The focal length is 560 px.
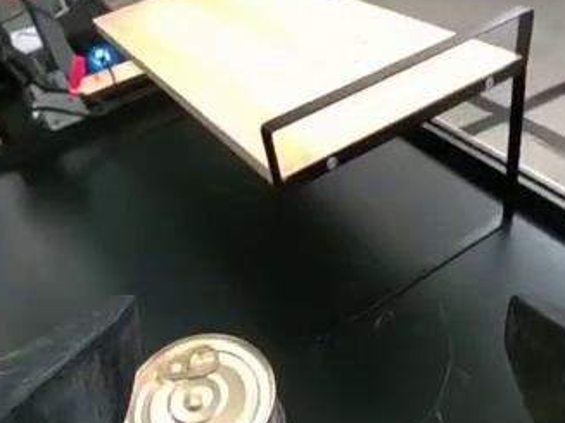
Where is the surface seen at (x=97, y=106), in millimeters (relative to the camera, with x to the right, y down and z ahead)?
(-236, -134, 724)

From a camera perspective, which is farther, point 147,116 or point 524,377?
point 147,116

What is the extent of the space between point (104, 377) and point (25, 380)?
1.9cm

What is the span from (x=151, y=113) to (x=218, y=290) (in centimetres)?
34.5

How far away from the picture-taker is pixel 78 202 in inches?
23.35

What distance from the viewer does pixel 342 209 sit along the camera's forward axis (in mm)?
515

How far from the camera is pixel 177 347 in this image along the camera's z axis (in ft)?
1.080

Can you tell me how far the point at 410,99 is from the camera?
1.168 ft

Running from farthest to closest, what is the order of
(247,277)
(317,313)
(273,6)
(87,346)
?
1. (273,6)
2. (247,277)
3. (317,313)
4. (87,346)

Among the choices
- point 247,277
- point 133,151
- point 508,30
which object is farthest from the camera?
point 133,151

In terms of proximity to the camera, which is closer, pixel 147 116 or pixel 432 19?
pixel 147 116

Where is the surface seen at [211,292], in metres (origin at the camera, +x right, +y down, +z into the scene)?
(-0.058, 0.067, 0.460)

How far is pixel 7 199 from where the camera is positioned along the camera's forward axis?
622mm

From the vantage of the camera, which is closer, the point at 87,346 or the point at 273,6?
the point at 87,346

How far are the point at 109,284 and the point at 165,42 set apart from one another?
0.704ft

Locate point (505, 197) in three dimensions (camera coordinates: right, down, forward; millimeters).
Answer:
(188, -11, 475)

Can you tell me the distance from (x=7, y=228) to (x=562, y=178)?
164.3 centimetres

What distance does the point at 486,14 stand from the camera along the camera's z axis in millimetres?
2720

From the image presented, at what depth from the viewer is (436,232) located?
18.57 inches

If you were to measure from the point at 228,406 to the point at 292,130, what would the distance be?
0.165 metres

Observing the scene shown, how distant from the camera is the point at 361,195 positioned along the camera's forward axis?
52.6 cm

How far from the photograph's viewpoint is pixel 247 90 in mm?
399

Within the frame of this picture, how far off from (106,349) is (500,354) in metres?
0.341
